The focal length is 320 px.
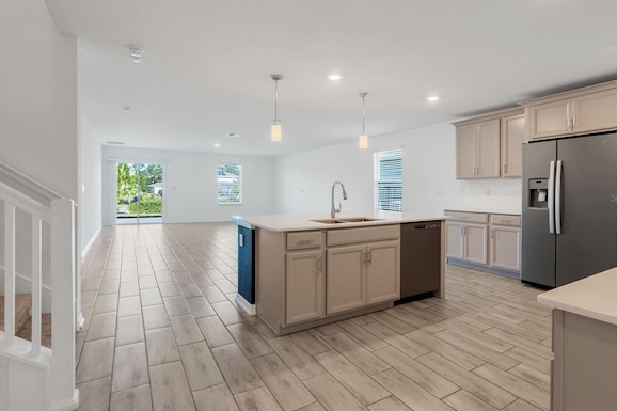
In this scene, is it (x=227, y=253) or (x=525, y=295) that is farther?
(x=227, y=253)

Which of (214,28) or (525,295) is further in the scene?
(525,295)

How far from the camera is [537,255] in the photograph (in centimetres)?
387

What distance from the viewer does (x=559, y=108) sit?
3.66 meters

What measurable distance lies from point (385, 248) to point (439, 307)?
87cm

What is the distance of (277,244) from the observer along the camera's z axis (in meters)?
2.63

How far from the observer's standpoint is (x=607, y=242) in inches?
129

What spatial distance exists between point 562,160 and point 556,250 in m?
1.04

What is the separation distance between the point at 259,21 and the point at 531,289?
420cm

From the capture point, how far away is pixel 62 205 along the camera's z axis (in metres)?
1.69

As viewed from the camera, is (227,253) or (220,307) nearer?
(220,307)

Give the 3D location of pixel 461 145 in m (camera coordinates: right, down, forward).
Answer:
(2.46, -0.97, 5.06)

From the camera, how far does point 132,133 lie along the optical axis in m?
7.02

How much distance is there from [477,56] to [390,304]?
98.5 inches

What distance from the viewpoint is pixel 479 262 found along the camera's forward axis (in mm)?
4697

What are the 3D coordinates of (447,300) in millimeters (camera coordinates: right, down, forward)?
(1524, 1037, 3489)

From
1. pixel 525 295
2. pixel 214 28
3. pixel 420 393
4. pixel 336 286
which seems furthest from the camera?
pixel 525 295

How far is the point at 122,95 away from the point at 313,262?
11.5 ft

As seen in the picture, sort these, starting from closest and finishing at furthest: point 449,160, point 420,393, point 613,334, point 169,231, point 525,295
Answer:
point 613,334 → point 420,393 → point 525,295 → point 449,160 → point 169,231

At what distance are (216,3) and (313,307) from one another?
2402 mm

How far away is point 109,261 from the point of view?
16.8 ft

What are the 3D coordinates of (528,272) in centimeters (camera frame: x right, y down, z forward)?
(275, 84, 397)

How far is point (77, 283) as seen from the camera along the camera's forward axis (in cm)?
274
